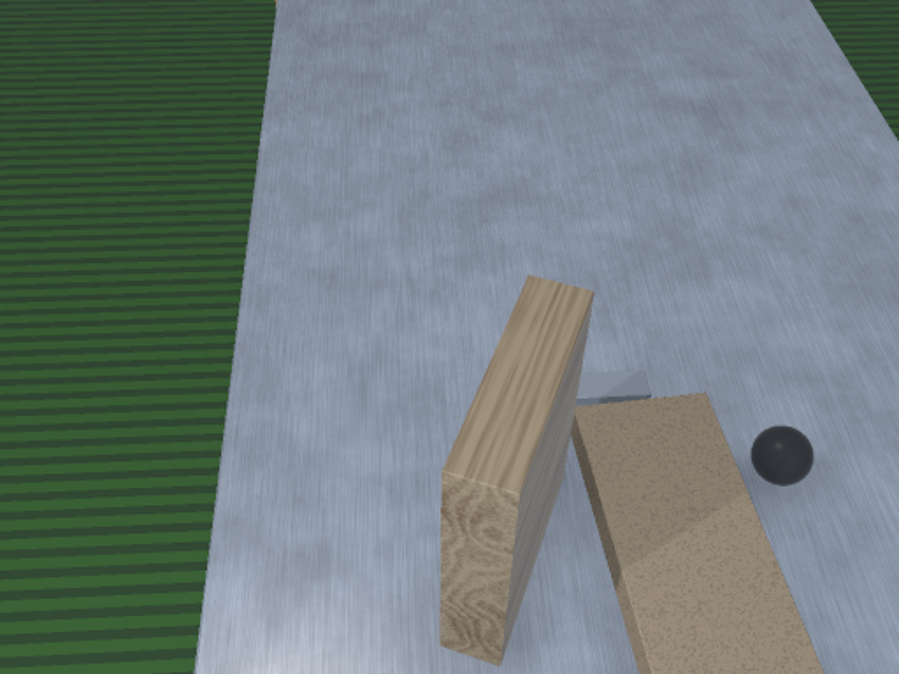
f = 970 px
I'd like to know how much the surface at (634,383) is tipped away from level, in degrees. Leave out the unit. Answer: 0
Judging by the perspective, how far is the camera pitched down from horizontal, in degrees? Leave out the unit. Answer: 47
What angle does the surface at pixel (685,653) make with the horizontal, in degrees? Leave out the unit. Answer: 0
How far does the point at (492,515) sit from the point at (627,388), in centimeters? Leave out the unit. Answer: 31.5
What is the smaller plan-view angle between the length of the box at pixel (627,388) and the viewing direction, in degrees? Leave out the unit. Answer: 85
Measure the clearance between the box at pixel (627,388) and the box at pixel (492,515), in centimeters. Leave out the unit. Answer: 7.4
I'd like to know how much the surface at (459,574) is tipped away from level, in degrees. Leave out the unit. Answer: 90
